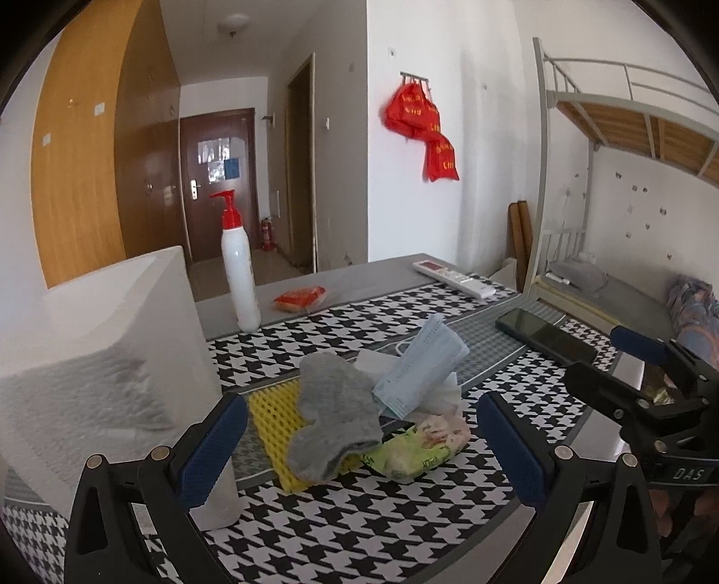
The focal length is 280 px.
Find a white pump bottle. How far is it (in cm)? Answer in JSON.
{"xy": [240, 270], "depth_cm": 33.4}
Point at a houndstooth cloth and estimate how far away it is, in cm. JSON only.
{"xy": [359, 530], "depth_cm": 14.7}
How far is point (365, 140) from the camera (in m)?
1.223
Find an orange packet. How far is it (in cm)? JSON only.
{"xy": [301, 298], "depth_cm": 42.1}
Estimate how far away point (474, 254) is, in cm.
194.8
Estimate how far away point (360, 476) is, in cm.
18.9
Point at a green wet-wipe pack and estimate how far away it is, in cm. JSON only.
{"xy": [417, 449], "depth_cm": 17.7}
